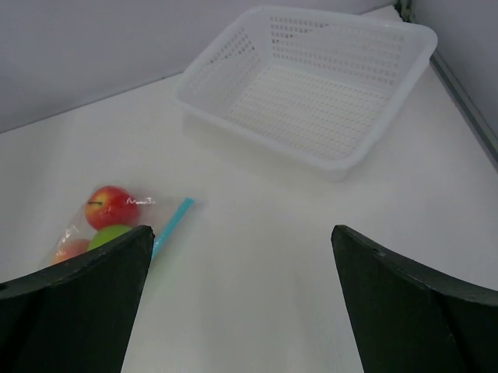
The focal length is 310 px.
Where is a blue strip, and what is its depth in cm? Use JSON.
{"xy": [161, 238], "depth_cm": 46.1}
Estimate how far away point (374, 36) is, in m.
0.47
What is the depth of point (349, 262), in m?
0.13
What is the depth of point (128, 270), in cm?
11.8
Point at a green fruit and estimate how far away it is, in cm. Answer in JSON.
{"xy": [107, 233], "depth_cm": 45.0}
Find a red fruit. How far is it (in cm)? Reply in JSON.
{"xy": [111, 206], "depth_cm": 48.2}
